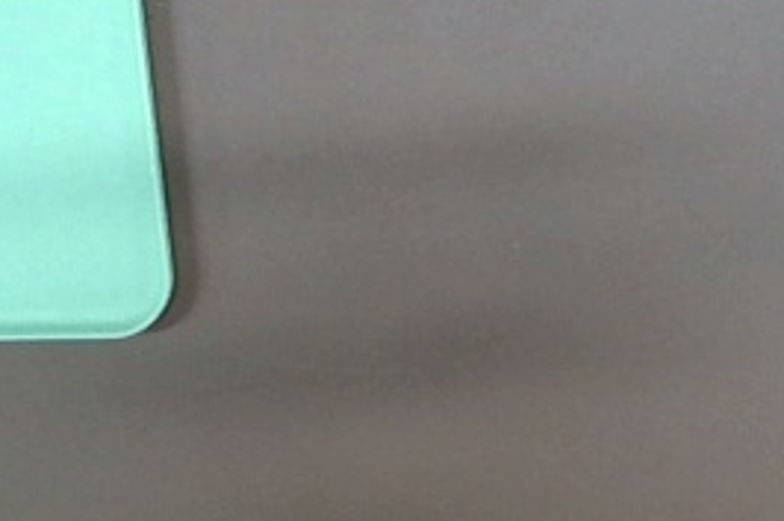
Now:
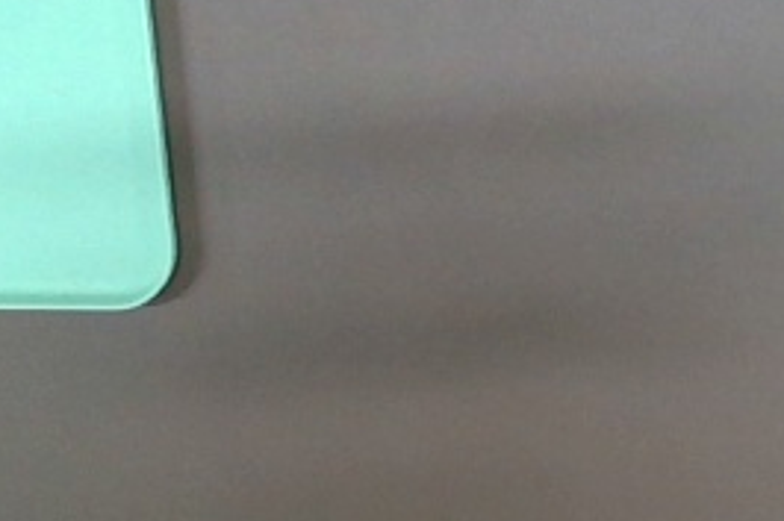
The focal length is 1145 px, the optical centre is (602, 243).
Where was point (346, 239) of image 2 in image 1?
[344, 263]
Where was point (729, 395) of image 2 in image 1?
[727, 409]
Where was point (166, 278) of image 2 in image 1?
[162, 305]
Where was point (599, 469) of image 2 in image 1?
[600, 486]
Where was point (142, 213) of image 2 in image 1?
[138, 241]
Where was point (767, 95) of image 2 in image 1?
[761, 113]
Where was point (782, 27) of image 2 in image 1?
[774, 46]
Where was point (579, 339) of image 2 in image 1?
[578, 357]
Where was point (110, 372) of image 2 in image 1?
[105, 401]
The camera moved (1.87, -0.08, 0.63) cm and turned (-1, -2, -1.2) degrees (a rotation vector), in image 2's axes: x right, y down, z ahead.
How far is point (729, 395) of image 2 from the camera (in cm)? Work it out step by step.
In image 1: (727, 409)
Lens distortion: small
Corrected for the turn = (727, 409) rotated by (1, 2, 1.2) degrees = (764, 392)
Parallax in x = 764 - 729 = 35 px
Pixels from centre = 764 - 602 = 162 px
Depth = (focal length * move right - pixels from centre * move ahead) / parallax = (1145 * 1.87 - 162 * 0.63) / 35 = (2141.15 - 102.06) / 35 = 2039.09 / 35 = 58.3 cm
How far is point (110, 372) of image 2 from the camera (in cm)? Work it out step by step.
In image 1: (105, 401)
Lens distortion: small
Corrected for the turn = (105, 401) rotated by (1, 2, 1.2) degrees = (150, 369)
Parallax in x = 150 - 110 = 40 px
Pixels from centre = 150 - 602 = -452 px
Depth = (focal length * move right - pixels from centre * move ahead) / parallax = (1145 * 1.87 - (-452) * 0.63) / 40 = (2141.15 - (-284.76)) / 40 = 2425.91 / 40 = 60.6 cm
